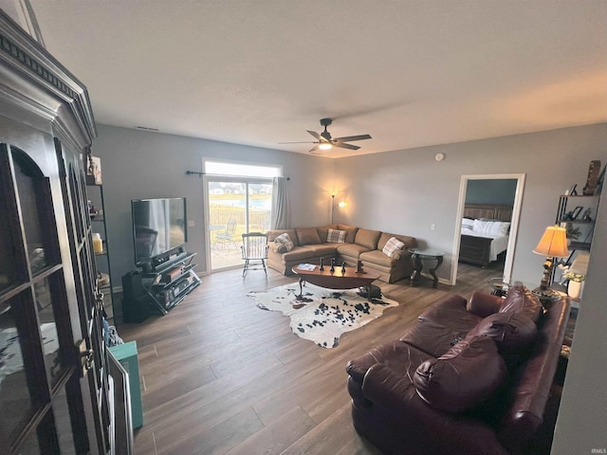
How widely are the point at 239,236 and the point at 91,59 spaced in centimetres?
403

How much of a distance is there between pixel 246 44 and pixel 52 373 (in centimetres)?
194

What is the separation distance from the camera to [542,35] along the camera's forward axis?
4.89 feet

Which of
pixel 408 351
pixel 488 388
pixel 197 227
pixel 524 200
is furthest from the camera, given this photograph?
pixel 197 227

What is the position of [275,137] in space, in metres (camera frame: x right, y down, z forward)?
(-0.50, -1.60, 4.38)

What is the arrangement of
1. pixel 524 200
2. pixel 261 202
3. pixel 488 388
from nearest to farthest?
pixel 488 388
pixel 524 200
pixel 261 202

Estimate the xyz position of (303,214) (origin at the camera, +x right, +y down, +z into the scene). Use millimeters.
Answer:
(-12, -335, 6422)

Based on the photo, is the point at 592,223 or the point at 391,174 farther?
the point at 391,174

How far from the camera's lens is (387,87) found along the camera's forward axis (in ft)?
7.42

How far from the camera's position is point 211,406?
2.01 metres

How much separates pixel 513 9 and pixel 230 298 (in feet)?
13.8

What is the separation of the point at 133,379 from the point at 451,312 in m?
2.99

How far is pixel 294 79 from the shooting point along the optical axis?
7.01 ft

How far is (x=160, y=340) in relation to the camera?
2.83m

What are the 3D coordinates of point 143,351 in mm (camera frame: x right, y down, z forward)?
(-1721, 1333, 2643)

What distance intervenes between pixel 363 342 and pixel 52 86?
3163mm

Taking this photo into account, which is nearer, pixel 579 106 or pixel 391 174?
pixel 579 106

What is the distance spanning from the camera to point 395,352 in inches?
78.2

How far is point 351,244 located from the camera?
6148 mm

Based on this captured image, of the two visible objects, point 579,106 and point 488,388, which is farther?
point 579,106

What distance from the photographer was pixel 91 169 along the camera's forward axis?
7.32ft

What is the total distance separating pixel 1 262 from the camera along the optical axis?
55 centimetres

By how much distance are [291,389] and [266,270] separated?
2.95 m
